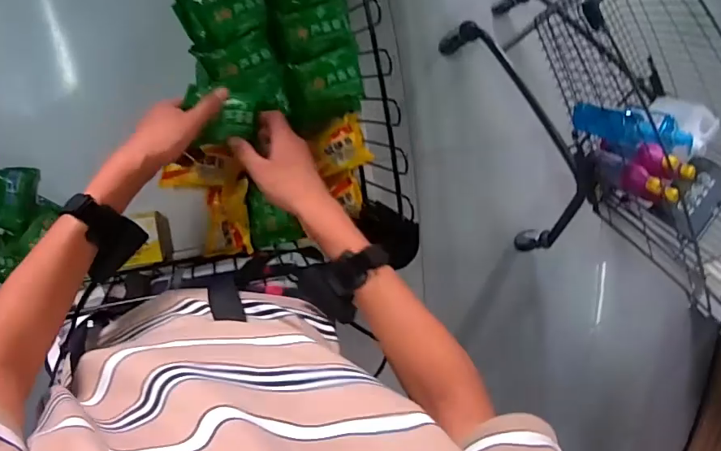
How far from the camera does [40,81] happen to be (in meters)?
0.845

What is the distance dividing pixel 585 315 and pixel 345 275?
1.906 metres

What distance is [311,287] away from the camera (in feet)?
1.672

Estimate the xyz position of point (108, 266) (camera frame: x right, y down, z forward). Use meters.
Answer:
(-0.243, 0.040, 0.440)

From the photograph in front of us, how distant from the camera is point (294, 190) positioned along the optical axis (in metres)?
0.485

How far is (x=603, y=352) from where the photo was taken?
2.116 m

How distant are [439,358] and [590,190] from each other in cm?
98.6

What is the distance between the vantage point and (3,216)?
0.574m

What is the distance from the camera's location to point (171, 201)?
67.6 centimetres

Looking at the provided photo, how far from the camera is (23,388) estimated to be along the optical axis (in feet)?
1.003

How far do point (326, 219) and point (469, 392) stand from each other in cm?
21.0

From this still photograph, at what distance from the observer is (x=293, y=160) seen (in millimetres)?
499

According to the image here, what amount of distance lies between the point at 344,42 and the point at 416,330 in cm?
35.9

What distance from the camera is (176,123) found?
456 millimetres

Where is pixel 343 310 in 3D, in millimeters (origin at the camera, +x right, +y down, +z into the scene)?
(-17, 88, 513)

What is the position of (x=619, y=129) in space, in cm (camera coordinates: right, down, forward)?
(60.9, -21.5, 102.4)
